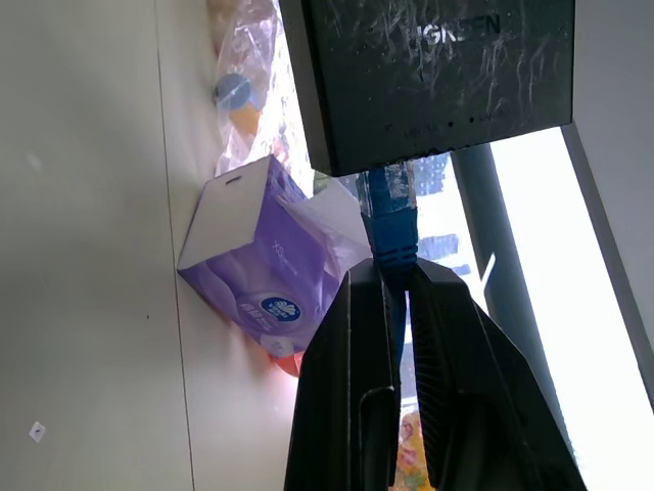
Question: What's the depth of point (315, 107) in this frame? [centimeters] Format: JSON
Answer: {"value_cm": 6.5}

Question: Which of point (227, 184) and point (18, 432) is at the greater distance from the camera? Format: JSON
Answer: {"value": "point (227, 184)"}

Question: What's the depth to point (204, 159)? [centimeters] Format: JSON
Answer: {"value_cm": 32.7}

Question: Distance of point (18, 432) relative to point (315, 107)? [centimeters] Format: JSON
Answer: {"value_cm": 11.7}

Question: How far is point (465, 321) from me, looking through this camera? [centimeters] Format: JSON
Answer: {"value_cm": 6.9}

Question: How far away from the viewer does point (310, 28) sit? [centimeters] Format: JSON
Answer: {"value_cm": 6.0}

Question: Quick one: depth of point (451, 106)? [centimeters] Format: JSON
Answer: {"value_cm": 6.8}

